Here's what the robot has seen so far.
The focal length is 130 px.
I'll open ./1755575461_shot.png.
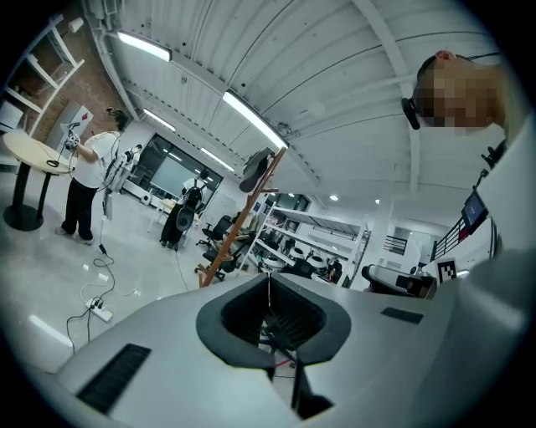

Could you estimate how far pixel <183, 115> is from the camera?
8.3 ft
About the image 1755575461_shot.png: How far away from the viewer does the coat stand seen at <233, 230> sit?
2.0 ft
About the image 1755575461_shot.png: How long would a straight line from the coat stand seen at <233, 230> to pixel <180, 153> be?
18.6 ft
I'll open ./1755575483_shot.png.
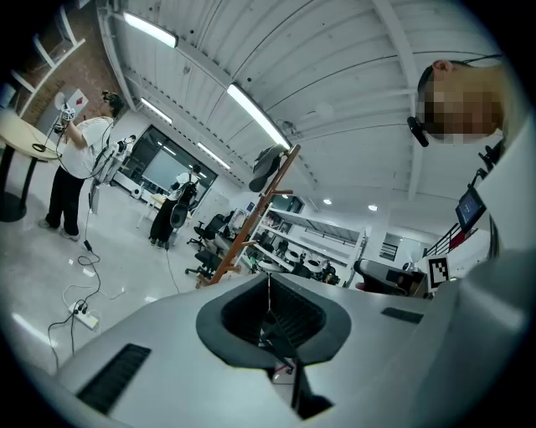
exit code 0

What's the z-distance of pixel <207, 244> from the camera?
13.0 ft
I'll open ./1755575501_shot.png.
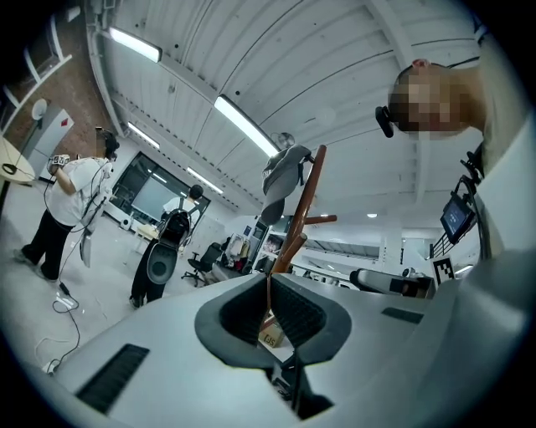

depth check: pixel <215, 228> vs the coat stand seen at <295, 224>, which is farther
pixel <215, 228>
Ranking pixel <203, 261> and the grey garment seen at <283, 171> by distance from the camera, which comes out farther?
pixel <203, 261>
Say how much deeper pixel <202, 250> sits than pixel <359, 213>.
6.0 ft
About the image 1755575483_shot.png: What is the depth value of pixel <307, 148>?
6.8 ft
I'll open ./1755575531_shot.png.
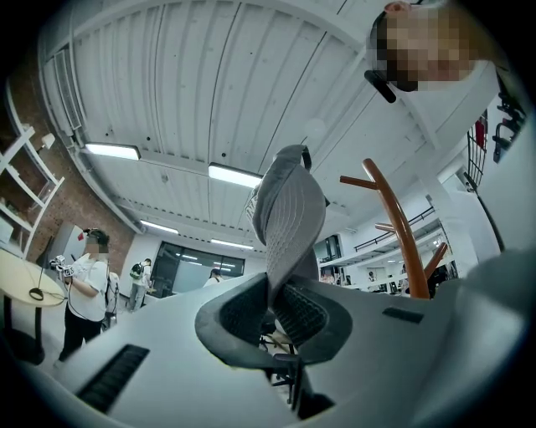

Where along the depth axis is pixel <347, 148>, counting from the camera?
4.4 ft
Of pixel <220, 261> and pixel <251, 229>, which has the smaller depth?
pixel <251, 229>
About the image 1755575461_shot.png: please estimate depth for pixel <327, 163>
7.4 ft
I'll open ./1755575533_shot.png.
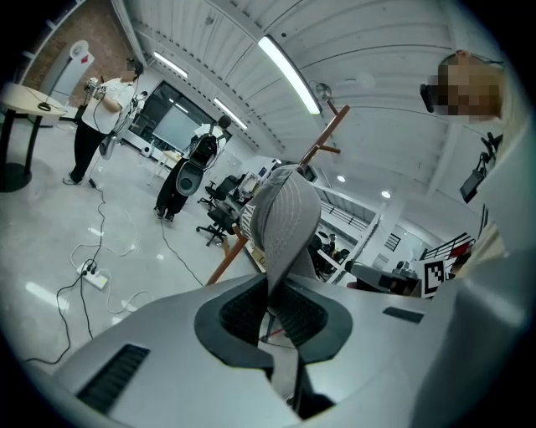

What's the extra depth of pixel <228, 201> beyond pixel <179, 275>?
13.2 ft
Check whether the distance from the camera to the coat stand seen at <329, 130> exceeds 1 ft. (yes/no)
yes
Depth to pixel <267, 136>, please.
11.5 ft
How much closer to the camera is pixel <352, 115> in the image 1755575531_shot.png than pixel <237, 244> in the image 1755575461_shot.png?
13.1 ft
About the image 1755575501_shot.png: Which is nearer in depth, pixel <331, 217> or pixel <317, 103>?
pixel <331, 217>
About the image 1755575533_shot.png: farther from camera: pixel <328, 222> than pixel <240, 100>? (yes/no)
no
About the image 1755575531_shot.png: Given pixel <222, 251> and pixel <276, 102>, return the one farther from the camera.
pixel <222, 251>
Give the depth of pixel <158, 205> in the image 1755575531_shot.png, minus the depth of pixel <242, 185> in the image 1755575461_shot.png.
6.8 ft
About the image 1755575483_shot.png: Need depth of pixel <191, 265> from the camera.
7.3 ft
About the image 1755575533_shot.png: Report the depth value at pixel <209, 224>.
8.6 ft
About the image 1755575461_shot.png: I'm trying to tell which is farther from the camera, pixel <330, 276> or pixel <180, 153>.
pixel <180, 153>
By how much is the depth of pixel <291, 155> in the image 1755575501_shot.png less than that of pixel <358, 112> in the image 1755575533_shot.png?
3.1 ft
